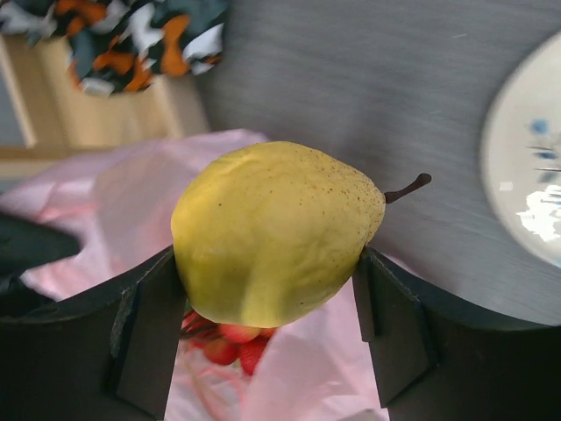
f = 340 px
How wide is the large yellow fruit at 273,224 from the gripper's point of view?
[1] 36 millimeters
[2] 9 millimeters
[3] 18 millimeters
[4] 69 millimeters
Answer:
4
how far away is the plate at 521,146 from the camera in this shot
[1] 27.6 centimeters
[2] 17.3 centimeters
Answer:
1
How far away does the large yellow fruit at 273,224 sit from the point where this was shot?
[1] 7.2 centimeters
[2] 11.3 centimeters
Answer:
2
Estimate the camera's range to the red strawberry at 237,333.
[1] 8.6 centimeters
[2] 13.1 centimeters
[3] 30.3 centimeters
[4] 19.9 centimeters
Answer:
3
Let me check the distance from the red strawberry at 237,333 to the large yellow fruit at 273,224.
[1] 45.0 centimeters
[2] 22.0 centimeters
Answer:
2
